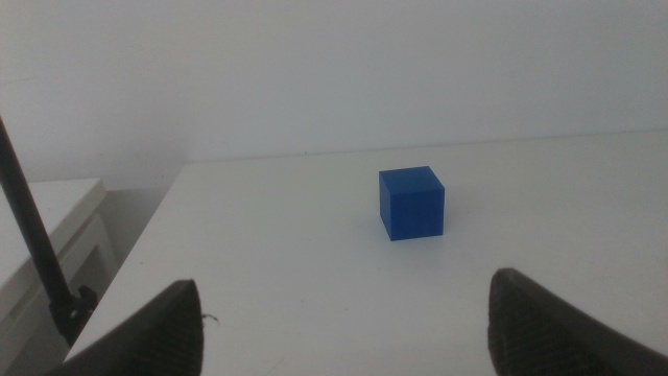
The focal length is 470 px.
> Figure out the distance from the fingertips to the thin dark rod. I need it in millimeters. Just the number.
410
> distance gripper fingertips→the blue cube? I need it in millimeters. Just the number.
316
